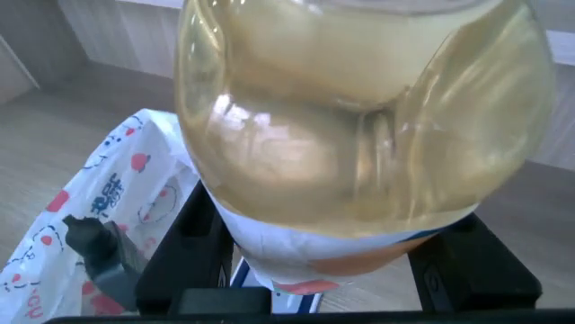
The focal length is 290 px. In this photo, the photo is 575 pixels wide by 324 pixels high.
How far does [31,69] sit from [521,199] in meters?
0.994

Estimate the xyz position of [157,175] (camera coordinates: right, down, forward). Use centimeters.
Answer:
(-19.1, 2.0, 43.8)

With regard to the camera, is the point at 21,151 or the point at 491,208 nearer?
the point at 491,208

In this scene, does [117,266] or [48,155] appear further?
[48,155]

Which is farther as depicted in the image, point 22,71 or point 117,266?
point 22,71

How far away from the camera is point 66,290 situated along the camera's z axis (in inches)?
12.85

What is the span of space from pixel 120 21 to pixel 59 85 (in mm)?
227

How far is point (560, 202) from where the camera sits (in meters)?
0.434

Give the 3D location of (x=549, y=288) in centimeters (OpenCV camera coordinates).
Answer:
(31.5, 15.1, 34.9)

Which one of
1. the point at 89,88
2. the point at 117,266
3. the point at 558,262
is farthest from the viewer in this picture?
the point at 89,88

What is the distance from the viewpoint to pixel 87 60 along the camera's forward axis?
75.4cm

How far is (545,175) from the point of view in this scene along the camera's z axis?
471mm

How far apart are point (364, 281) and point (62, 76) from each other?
2.668ft

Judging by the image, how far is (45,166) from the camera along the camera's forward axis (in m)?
0.526

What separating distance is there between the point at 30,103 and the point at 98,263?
1.968 feet

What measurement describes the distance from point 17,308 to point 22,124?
0.487 m

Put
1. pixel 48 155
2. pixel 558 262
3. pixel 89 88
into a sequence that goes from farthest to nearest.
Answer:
pixel 89 88 → pixel 48 155 → pixel 558 262

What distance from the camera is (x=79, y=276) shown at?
0.329 meters

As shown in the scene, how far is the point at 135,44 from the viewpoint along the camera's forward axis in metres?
0.695

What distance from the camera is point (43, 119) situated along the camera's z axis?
626 mm

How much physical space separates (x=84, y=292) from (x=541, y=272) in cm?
54.4

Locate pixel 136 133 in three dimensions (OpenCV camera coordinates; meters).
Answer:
(-0.201, -0.038, 0.394)

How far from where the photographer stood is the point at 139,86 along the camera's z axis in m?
0.710
